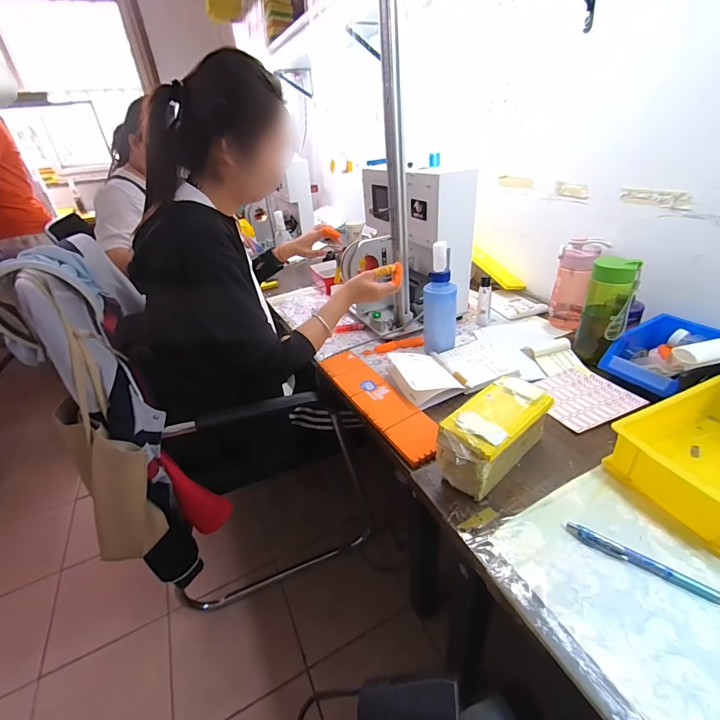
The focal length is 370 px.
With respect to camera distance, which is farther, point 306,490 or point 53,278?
point 306,490

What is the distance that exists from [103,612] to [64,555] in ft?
0.960

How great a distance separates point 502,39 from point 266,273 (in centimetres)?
78.7

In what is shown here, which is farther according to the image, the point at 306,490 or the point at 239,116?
the point at 306,490

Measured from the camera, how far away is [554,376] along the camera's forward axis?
677mm

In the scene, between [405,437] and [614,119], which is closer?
[405,437]

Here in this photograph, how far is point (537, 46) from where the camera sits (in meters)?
0.788

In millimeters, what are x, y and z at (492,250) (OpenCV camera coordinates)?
(371, -308, 1030)

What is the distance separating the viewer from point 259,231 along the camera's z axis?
64.74 inches

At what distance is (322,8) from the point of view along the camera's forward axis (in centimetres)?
93.8

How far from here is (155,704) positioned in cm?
84.1

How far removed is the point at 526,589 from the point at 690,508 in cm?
20.7

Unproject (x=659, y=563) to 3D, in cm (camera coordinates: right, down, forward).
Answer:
(30.9, 21.0, 38.0)

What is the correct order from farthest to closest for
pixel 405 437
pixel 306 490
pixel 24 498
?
pixel 24 498 > pixel 306 490 > pixel 405 437

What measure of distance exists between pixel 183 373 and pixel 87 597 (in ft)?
2.727

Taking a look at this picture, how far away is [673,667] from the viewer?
0.317 meters

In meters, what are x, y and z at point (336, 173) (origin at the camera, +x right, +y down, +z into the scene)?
(-0.115, -0.912, 1.803)

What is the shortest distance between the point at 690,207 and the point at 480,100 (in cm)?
54.0

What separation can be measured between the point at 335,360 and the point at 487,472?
1.377 feet

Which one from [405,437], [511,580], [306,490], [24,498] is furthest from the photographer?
[24,498]

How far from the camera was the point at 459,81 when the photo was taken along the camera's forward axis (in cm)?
91.6

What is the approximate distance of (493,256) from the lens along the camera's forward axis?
40.81 inches

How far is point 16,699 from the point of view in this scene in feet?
2.885
